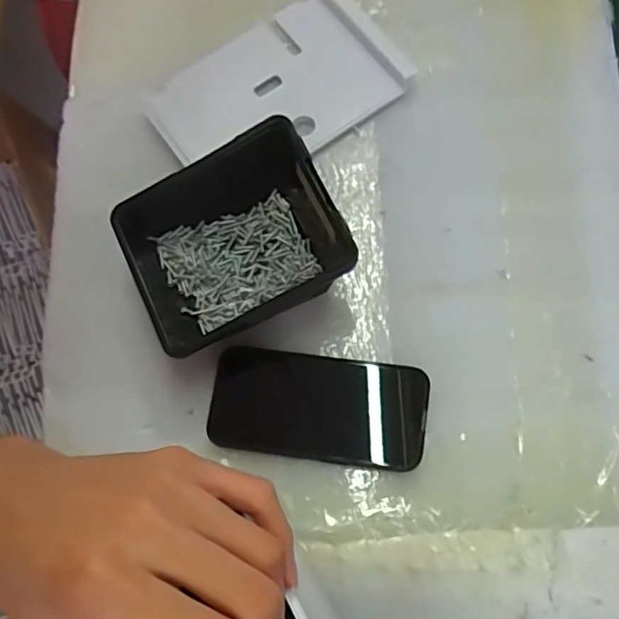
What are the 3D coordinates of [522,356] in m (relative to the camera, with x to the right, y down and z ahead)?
(0.154, 0.037, 0.402)

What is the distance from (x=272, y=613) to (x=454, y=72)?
45.0 cm

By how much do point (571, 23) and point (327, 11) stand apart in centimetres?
20.5

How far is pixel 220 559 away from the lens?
0.18 meters

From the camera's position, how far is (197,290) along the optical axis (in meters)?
0.43

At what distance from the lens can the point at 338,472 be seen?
1.226 ft

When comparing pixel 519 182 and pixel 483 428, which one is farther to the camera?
pixel 519 182

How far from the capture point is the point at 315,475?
1.229 feet

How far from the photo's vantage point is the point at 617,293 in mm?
407

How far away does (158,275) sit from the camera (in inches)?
16.88

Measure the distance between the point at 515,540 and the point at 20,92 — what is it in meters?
1.23

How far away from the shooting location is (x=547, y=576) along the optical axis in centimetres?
33.3

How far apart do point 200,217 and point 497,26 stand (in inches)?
11.74

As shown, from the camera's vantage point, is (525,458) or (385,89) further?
(385,89)

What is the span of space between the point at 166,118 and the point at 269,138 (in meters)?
0.13

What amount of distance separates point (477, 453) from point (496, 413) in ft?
0.10

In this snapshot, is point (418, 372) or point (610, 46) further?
point (610, 46)

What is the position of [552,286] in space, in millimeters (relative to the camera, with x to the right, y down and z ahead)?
(178, -13, 418)

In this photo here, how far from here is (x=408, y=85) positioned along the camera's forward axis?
0.49 meters

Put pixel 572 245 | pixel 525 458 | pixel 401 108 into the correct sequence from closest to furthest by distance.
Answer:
1. pixel 525 458
2. pixel 572 245
3. pixel 401 108

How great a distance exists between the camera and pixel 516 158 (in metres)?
0.46

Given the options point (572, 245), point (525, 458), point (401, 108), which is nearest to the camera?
point (525, 458)

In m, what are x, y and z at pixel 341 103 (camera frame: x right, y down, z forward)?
(0.027, -0.161, 0.498)
